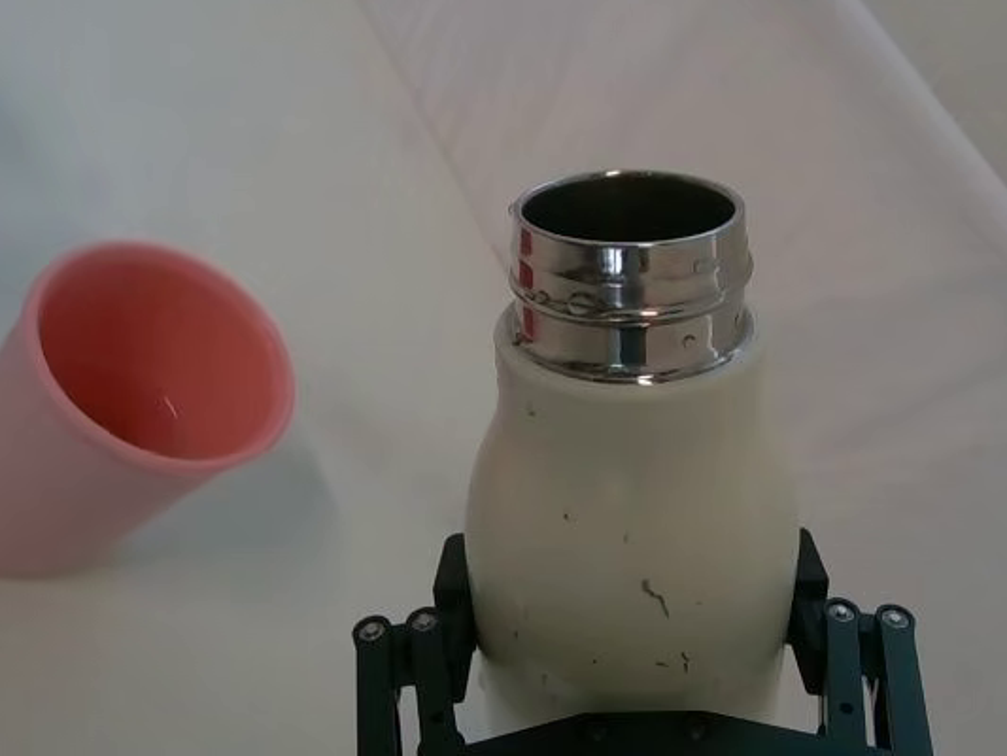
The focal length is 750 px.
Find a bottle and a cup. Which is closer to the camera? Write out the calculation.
Bottle: at (633, 520), depth ≈ 12.5 cm
Cup: at (142, 378), depth ≈ 22.0 cm
Depths: 12.5 < 22.0
Answer: bottle
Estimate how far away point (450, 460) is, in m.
0.381
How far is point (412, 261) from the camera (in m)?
0.461
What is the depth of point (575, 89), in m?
0.519
